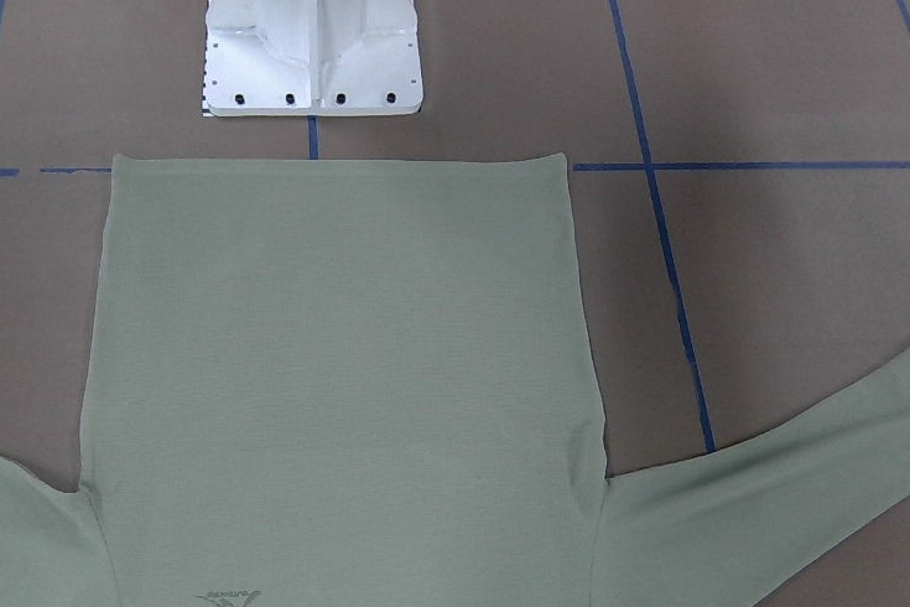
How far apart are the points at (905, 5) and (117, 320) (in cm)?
111.8
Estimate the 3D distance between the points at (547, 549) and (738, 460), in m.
0.224
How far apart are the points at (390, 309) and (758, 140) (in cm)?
52.8
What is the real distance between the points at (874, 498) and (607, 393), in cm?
28.0
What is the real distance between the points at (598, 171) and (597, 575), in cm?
48.5
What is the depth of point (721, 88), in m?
1.076
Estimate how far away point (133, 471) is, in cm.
83.5
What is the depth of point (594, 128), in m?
1.048
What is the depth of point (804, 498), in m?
0.854
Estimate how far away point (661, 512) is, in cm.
83.0
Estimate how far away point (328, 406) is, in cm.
86.5
